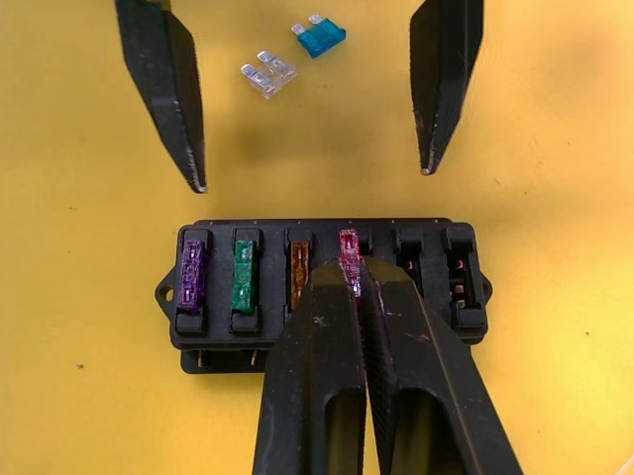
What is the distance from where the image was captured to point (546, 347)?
13.3 centimetres

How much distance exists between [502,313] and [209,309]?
10.0cm

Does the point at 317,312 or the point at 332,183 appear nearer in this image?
the point at 317,312

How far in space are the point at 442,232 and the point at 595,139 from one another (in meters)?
0.095

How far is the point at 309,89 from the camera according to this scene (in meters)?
0.164

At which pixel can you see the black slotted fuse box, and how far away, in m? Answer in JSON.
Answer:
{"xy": [325, 240], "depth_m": 0.119}

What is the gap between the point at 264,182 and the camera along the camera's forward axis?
150mm

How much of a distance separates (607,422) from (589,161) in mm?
97

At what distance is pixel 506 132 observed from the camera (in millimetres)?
159

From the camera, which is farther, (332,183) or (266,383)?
(332,183)

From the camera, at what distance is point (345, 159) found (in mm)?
154

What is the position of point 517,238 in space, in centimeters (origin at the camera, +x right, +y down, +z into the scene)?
(7.6, 0.2, 14.5)

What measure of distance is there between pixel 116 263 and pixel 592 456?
17.2 cm

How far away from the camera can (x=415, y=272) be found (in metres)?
0.119

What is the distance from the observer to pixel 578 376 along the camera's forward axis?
0.130 metres

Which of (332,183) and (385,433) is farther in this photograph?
(332,183)

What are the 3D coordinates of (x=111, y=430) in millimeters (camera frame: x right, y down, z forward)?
(-65, 63, 122)

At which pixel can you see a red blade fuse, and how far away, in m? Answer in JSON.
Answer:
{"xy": [350, 258], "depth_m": 0.103}

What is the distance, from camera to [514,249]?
0.143 m
